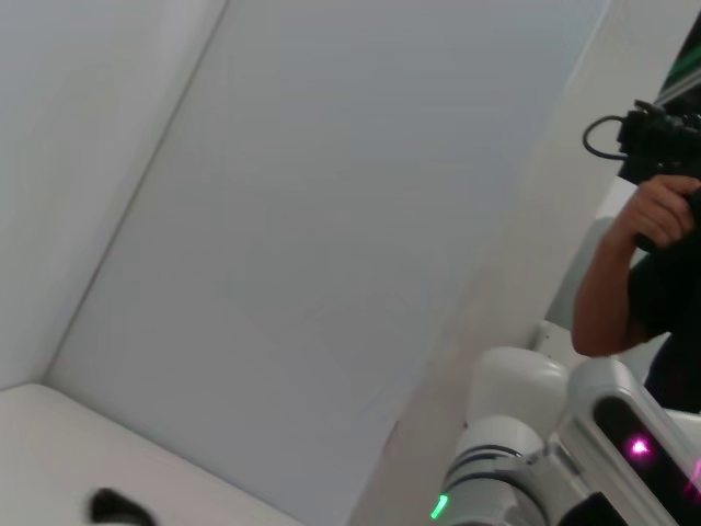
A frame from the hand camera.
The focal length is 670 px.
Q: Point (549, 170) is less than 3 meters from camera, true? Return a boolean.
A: true
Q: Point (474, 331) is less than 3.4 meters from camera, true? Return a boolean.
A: true
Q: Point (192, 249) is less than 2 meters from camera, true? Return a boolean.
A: true
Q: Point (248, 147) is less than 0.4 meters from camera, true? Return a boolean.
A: false
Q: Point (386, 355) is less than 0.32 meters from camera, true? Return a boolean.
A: false
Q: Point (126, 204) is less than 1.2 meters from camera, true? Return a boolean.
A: true
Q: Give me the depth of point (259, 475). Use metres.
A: Roughly 0.737 meters.
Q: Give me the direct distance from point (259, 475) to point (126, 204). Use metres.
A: Around 0.333 meters.
